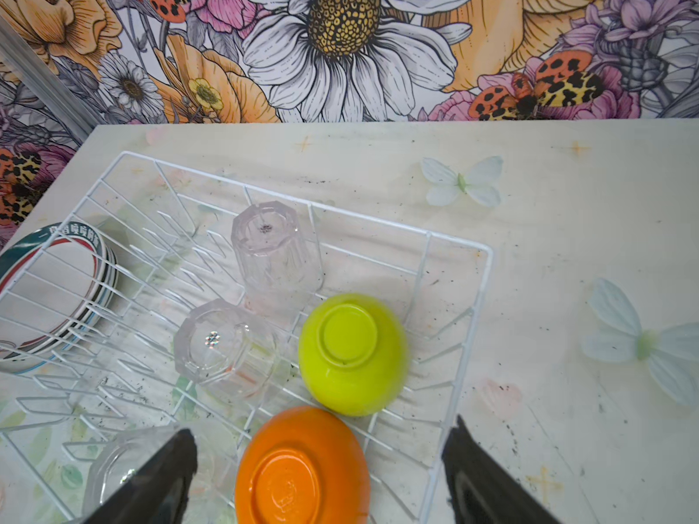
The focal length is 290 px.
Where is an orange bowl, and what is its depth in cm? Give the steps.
Location: (302, 477)
Endpoints: (239, 465), (366, 465)
Size in pixels = 366 − 239 = 127 px
Real size ≈ 10.3 cm
Distance = focal length × real size / size in pixels = 290 × 10.3 / 127 = 23.5 cm
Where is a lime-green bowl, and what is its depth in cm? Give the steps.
Location: (351, 346)
Endpoints: (298, 355), (408, 355)
Size in pixels = 408 − 298 = 110 px
Real size ≈ 9.8 cm
Distance = focal length × real size / size in pixels = 290 × 9.8 / 110 = 25.8 cm
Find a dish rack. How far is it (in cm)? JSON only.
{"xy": [106, 386], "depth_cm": 36.7}
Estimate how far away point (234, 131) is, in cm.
54.8
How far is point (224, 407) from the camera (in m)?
0.331
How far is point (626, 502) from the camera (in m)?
0.230
